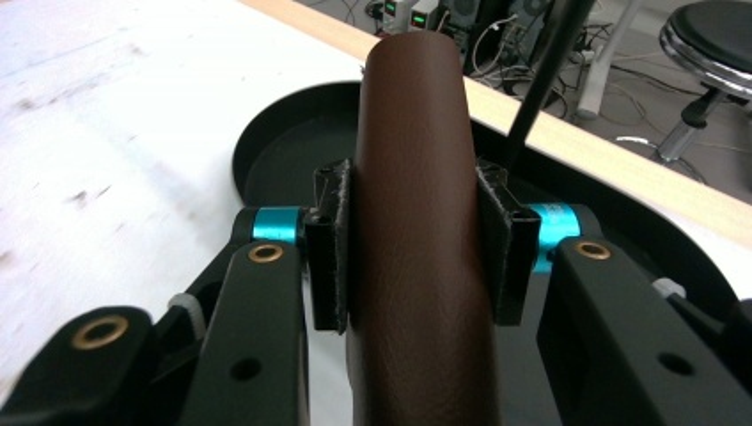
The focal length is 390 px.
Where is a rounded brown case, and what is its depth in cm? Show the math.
Position in the image: (417, 231)
Opposite edges: (355, 234), (474, 227)
Span in the image = √((474 - 355)² + (234 - 227)²) = 119 px
Physical span ≈ 2.9 cm
Depth = focal length × physical span / span in the image = 390 × 2.9 / 119 = 9.5 cm
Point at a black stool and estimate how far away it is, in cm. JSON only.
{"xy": [715, 34], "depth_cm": 70.5}
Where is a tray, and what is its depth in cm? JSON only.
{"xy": [284, 141], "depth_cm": 28.3}
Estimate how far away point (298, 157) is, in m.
0.278
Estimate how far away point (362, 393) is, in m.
0.082
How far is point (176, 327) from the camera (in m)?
0.068
